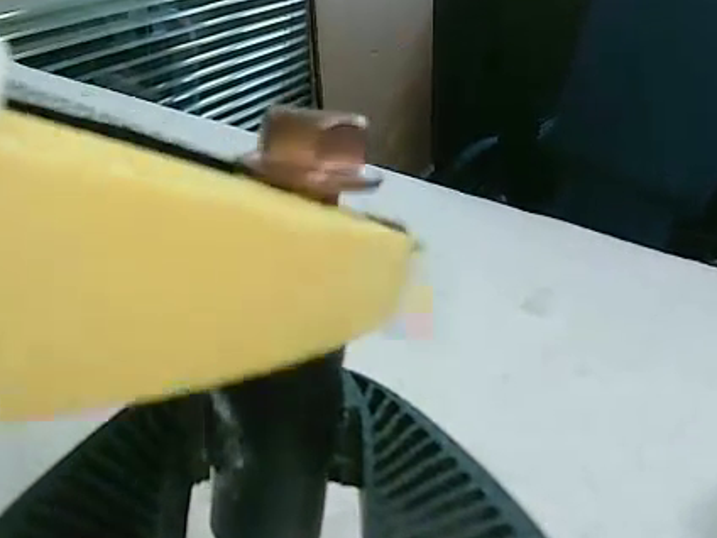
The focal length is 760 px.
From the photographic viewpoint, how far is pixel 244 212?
0.08m

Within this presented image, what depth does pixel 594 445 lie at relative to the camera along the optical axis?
0.31 meters

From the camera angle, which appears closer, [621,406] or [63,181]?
[63,181]

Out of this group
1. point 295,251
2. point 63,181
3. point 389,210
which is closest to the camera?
point 63,181

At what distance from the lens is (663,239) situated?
25.31 inches

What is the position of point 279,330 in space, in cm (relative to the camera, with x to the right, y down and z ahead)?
(-0.9, 0.7, 9.1)

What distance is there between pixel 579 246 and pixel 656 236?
218 mm

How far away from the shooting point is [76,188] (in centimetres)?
6.6

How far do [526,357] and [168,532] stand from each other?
0.28 metres

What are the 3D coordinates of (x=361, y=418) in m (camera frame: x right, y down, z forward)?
(0.000, 0.023, 0.118)

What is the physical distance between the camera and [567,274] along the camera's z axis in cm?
42.8

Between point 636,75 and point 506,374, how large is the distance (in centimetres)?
33.9

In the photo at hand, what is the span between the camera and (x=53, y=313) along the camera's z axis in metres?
0.07

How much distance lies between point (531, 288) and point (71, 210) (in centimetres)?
36.6

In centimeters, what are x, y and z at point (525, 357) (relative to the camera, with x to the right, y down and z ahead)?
(7.7, 4.1, 35.9)

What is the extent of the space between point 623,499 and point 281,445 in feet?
0.70

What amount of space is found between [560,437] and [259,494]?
221mm

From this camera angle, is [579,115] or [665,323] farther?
[579,115]

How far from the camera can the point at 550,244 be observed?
457 millimetres

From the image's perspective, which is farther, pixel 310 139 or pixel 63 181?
pixel 310 139

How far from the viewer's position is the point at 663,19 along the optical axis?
1.826 feet

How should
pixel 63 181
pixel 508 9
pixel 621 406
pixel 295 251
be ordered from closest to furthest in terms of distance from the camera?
pixel 63 181
pixel 295 251
pixel 621 406
pixel 508 9

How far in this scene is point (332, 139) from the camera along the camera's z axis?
0.343 feet
